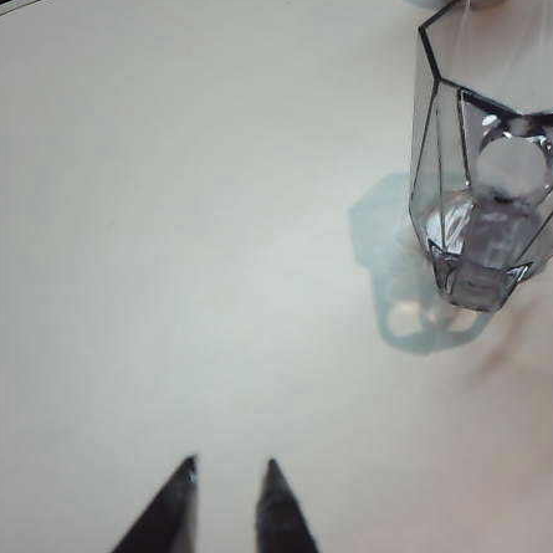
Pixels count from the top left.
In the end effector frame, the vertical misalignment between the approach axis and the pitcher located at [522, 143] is 2.6 cm up.
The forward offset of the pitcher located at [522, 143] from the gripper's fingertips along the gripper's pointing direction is 10.3 cm.
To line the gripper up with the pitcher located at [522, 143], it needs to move 8.0 cm right.
